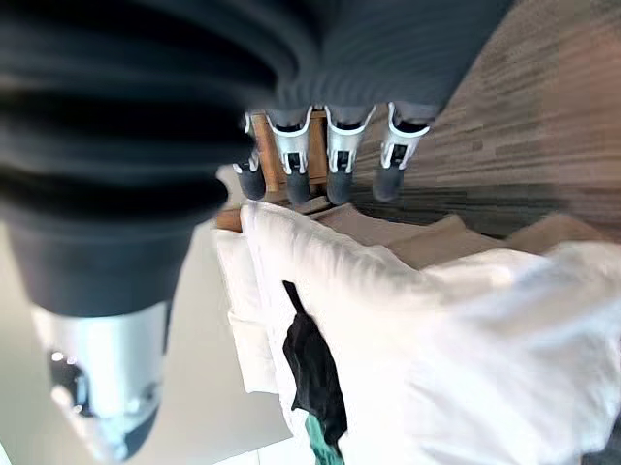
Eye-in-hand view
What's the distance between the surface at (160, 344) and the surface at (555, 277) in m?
0.377m.
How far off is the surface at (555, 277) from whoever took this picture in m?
0.315m.
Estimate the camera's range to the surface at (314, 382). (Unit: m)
0.514m.
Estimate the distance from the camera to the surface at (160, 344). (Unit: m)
0.101m.
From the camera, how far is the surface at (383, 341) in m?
0.347m.
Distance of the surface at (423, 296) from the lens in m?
0.320m.
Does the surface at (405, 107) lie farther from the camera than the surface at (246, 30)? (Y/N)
Y.
